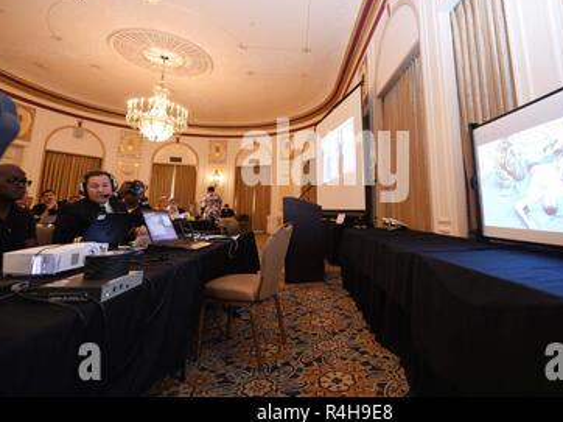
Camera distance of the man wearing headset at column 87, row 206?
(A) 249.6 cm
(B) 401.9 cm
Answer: A
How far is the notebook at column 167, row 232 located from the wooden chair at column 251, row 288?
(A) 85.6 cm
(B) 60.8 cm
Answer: A
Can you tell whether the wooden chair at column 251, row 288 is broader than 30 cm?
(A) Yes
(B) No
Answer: A
